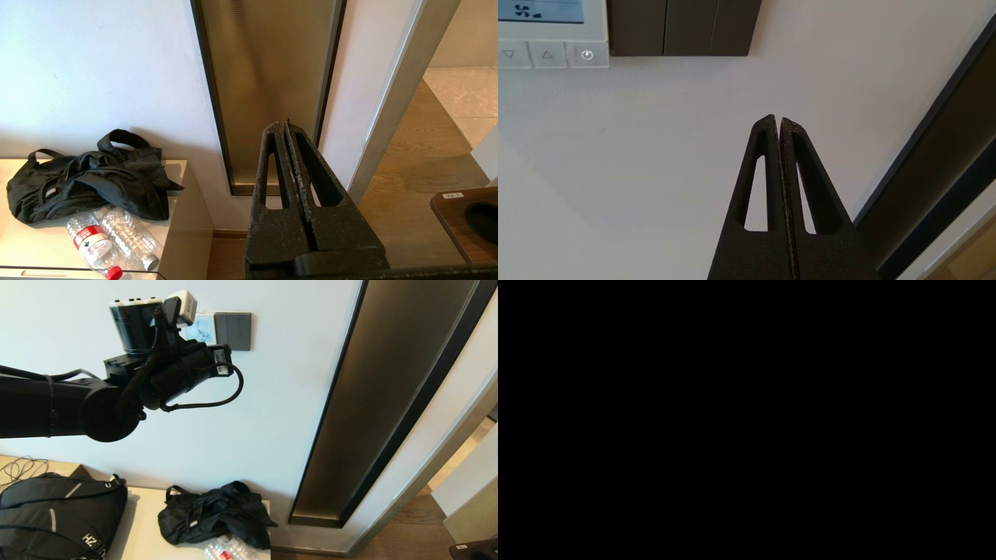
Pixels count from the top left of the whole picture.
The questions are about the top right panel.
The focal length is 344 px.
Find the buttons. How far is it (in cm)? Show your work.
Position in the image: (508, 55)
Opposite edges: (509, 40), (509, 68)
Size in the image = 68 - 40 = 28 px
True size ≈ 1.4 cm
Distance from the camera = focal length × true size / size in the image = 344 × 1.4 / 28 = 17.2 cm
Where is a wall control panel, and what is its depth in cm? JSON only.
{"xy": [508, 3], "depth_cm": 15.0}
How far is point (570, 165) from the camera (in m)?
0.242
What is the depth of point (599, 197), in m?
0.271
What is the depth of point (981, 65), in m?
0.335
